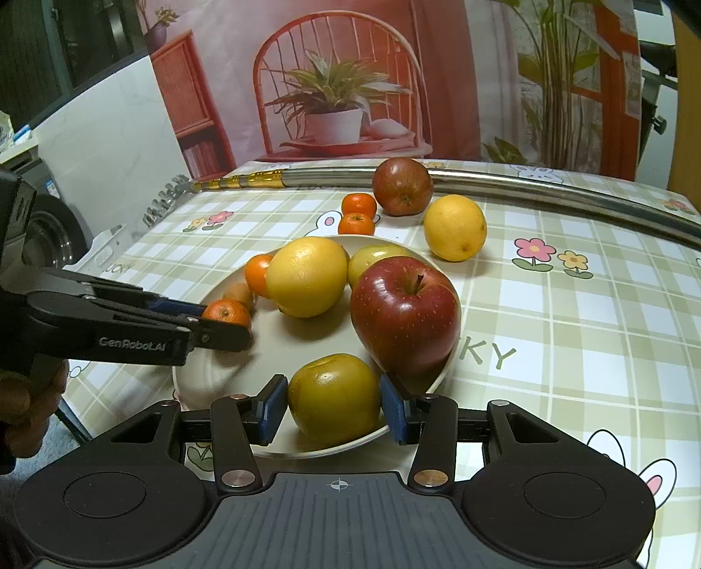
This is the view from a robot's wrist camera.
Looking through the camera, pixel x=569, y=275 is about 22.5 cm away.
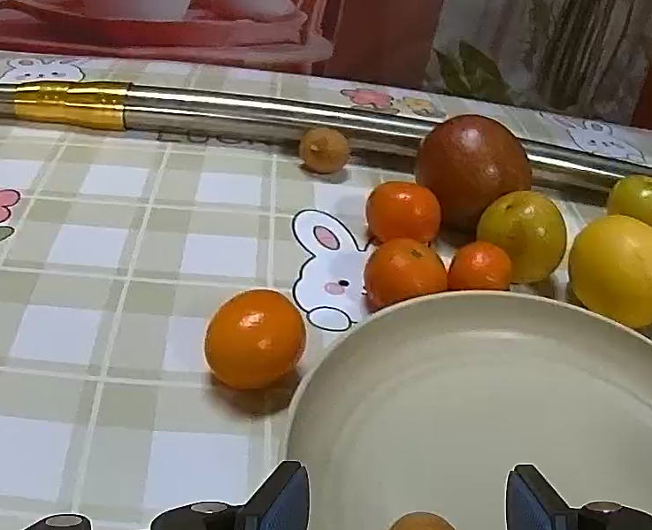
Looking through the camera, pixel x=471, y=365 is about 26.4 cm away.
